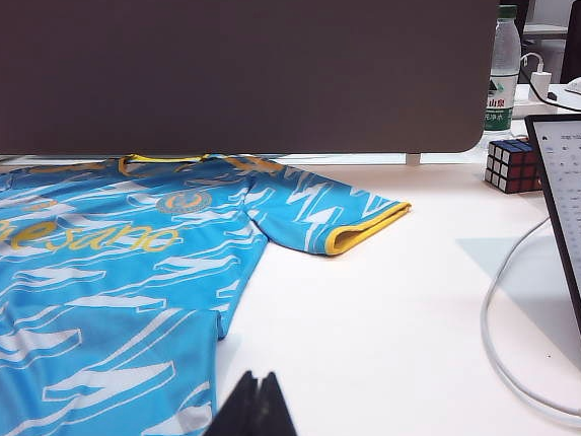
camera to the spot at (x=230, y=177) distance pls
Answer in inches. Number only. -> 28
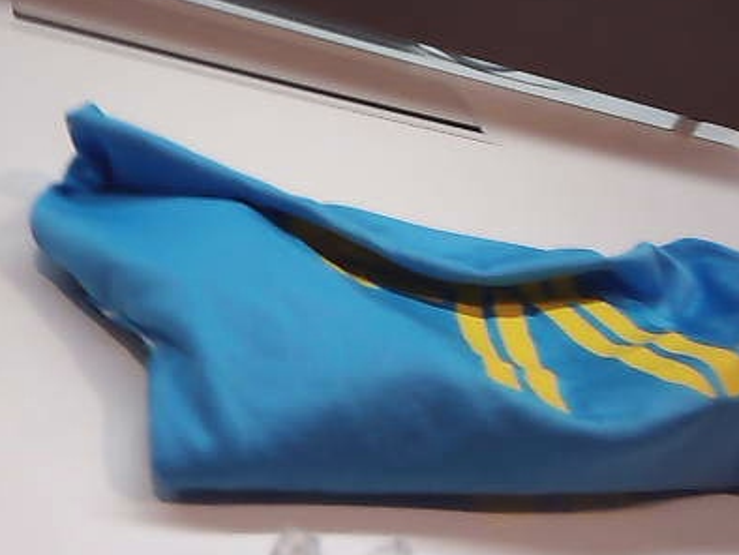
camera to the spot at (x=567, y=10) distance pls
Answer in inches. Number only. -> 32
